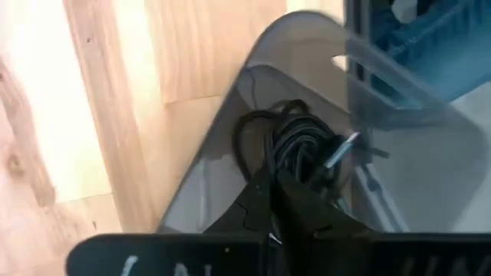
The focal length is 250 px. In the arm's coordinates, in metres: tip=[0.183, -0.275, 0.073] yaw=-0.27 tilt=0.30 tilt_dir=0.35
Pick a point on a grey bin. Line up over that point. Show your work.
Grey bin: pixel (227, 146)
Going straight down, the gripper lands at: (234, 146)
Offset right in the image ≈ -0.005 m
Offset up in the image ≈ 0.001 m
Image right, in the arm's axes = (cos(yaw), sin(yaw)) = (cos(-0.27), sin(-0.27)) = (0.964, -0.267)
Image up, in the arm's axes = (-sin(yaw), cos(yaw)) = (0.267, 0.964)
Move = offset right * image right + offset up * image up = -0.005 * (0.964, -0.267) + 0.001 * (0.267, 0.964) = (-0.005, 0.002) m
Goal = tip + move = (0.183, -0.275) + (-0.005, 0.002) = (0.178, -0.273) m
Distance to move = sqrt((-0.005)^2 + 0.002^2) = 0.005 m
Lined up before the move (within 0.02 m)? 0.005 < 0.02, so yes
